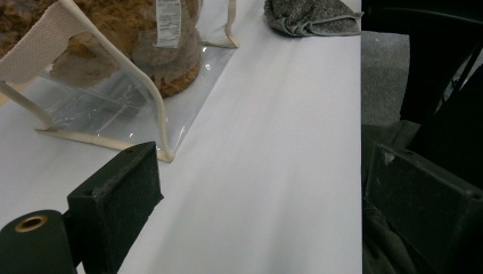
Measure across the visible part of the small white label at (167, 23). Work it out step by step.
True span ≈ 2.3 cm
Opposite edges: (158, 23), (181, 24)
Span in the image = sqrt((181 - 158)^2 + (24 - 23)^2) = 23 px
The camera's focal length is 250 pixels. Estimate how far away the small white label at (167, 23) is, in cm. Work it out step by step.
Distance from the camera = focal length * true span / span in the image = 250 * 2.3 / 23 = 25.0 cm
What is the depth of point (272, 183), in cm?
26.0
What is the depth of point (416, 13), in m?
0.406
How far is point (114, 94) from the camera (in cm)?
36.9
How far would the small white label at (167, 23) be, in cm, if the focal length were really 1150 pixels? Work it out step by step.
Distance from the camera = focal length * true span / span in the image = 1150 * 2.3 / 23 = 115.0 cm
